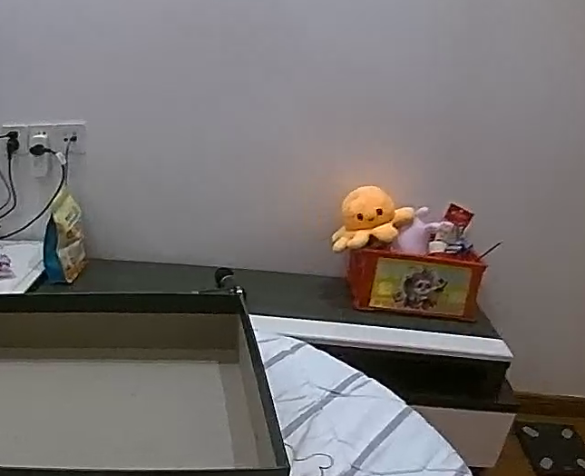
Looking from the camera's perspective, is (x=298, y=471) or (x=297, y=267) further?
(x=297, y=267)

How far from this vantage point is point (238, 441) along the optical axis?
38.3 cm

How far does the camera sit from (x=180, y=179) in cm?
147.9

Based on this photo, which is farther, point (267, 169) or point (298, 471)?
point (267, 169)

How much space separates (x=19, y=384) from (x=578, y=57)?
1617 mm

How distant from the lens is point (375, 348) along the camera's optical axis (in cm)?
122.9

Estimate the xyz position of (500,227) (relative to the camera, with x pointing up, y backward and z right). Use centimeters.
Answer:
(5.3, -156.1, 60.8)

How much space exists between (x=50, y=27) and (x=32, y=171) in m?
0.409

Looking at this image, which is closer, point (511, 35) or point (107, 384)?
point (107, 384)

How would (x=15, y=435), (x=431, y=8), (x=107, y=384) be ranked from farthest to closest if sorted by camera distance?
(x=431, y=8) > (x=107, y=384) > (x=15, y=435)

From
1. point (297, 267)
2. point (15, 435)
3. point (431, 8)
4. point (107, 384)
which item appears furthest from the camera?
point (297, 267)

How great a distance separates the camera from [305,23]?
1381mm

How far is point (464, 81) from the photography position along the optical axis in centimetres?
143.9

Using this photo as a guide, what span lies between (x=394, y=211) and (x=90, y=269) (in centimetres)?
81.3

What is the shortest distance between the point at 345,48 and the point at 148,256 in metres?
0.786

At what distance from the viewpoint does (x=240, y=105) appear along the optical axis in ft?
4.704

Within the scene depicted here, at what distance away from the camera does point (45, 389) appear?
0.409 metres

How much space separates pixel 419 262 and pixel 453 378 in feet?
0.948

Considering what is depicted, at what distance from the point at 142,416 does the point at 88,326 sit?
0.388ft

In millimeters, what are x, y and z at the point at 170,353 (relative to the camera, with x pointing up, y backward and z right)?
(-103, -484, -109)

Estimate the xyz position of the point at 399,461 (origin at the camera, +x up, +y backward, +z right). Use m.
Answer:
(-0.158, -0.385, 0.084)

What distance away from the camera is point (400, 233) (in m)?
1.364

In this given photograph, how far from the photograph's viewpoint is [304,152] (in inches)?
58.18
